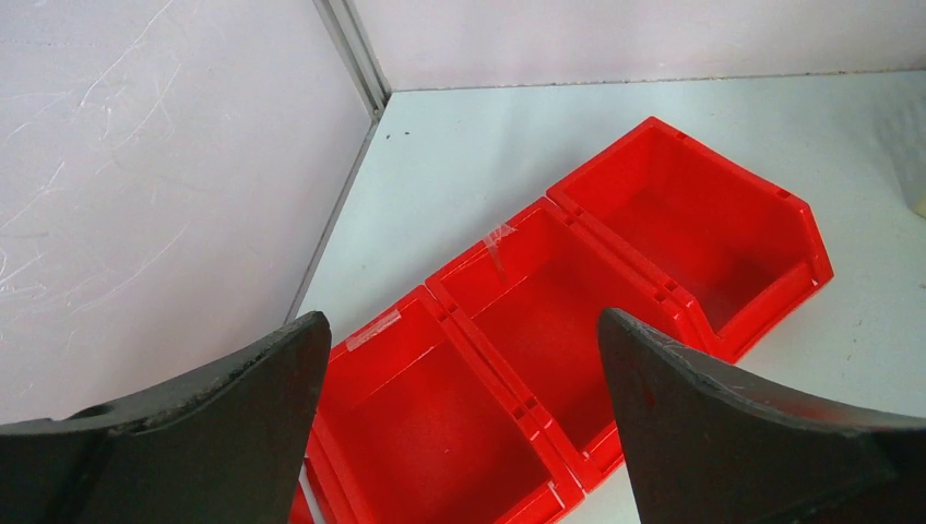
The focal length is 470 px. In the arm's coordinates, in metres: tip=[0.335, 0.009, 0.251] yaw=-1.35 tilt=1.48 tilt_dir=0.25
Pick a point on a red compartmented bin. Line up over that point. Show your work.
Red compartmented bin: at (705, 226)
Going straight down, the gripper lands at: (528, 449)
Offset right in the image ≈ 0.161 m
Offset up in the image ≈ 0.186 m
Image right, in the arm's axes = (cos(yaw), sin(yaw)) = (cos(-1.35), sin(-1.35)) = (0.219, -0.976)
Image up, in the arm's axes = (-sin(yaw), cos(yaw)) = (0.976, 0.219)
Move = offset right × image right + offset up × image up = 0.161 × (0.219, -0.976) + 0.186 × (0.976, 0.219) = (0.217, -0.116) m
New position = tip + move = (0.335, 0.009) + (0.217, -0.116) = (0.552, -0.107) m
Length of the move = √(0.217² + (-0.116)²) = 0.246 m
Already lined up (within 0.02 m)? 0.246 ≥ 0.02, so no
